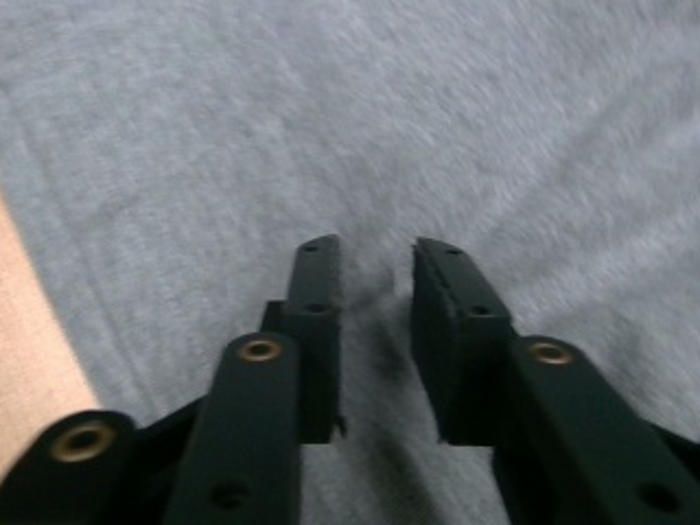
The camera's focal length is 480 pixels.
Operator: i need the depth for the point at (x=440, y=121)
A rough figure will do. Tell me briefly.
Robot: The point at (x=440, y=121) has a depth from the camera of 6 inches.
Operator: i need the depth for the point at (x=208, y=158)
A rough figure will do. Tell me briefly.
Robot: The point at (x=208, y=158) has a depth from the camera of 6 inches.
Operator: i need the depth for the point at (x=60, y=149)
A rough figure will do. Tell me briefly.
Robot: The point at (x=60, y=149) has a depth from the camera of 5 inches.
Operator: i need the depth for the point at (x=663, y=458)
A rough figure will do. Tell me briefly.
Robot: The point at (x=663, y=458) has a depth from the camera of 2 inches.
Operator: i need the depth for the point at (x=265, y=270)
A rough figure will do. Tell me briefly.
Robot: The point at (x=265, y=270) has a depth from the camera of 5 inches.
Operator: i need the depth for the point at (x=477, y=224)
A rough figure will do. Tell me briefly.
Robot: The point at (x=477, y=224) has a depth from the camera of 6 inches.
Operator: what's the real distance the point at (x=60, y=149) to the point at (x=265, y=270)
A rough figure will do. Tell me briefly.
Robot: Measured in 3D, the distance from the point at (x=60, y=149) to the point at (x=265, y=270) is 3 inches.
Operator: please estimate depth for the point at (x=108, y=257)
A rough figure will do. Tell me briefly.
Robot: The point at (x=108, y=257) has a depth from the camera of 5 inches.
